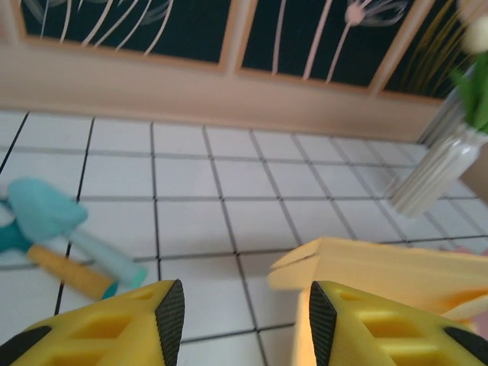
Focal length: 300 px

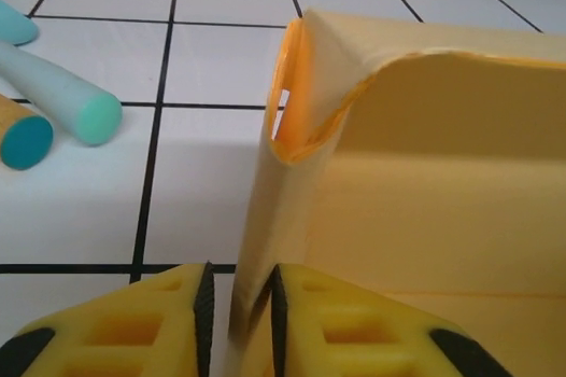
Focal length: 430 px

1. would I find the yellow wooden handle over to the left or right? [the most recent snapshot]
left
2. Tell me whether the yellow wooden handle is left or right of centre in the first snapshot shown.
left
